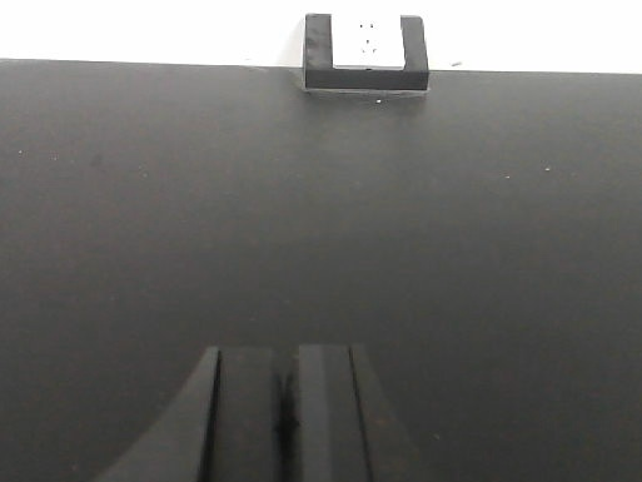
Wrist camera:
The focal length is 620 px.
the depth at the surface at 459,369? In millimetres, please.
342 mm

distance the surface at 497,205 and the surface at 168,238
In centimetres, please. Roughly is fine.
26 cm

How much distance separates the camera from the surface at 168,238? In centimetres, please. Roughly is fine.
44 cm

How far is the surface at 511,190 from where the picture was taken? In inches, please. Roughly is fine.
21 in

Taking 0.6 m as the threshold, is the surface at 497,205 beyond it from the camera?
no

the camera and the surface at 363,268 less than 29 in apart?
yes

